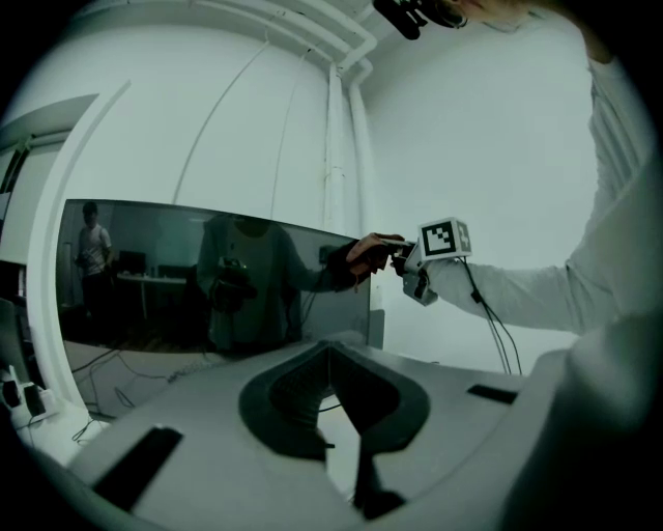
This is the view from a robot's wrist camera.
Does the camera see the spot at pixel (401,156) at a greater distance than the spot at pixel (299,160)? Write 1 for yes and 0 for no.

1

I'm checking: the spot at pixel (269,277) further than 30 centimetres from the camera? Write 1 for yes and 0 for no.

0

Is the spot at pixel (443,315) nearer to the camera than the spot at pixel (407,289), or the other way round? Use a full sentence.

Comparing the spot at pixel (407,289) with the spot at pixel (443,315), the nearer to the camera is the spot at pixel (407,289).

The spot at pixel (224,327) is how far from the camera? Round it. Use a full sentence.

The image puts the spot at pixel (224,327) at a depth of 19 centimetres.

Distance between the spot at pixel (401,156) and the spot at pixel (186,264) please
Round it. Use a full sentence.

The real-world distance between the spot at pixel (401,156) and the spot at pixel (186,264) is approximately 106 centimetres.

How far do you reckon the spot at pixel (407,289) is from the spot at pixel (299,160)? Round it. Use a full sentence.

Measured in 3D, the distance from the spot at pixel (407,289) to the spot at pixel (299,160) is 63 centimetres.

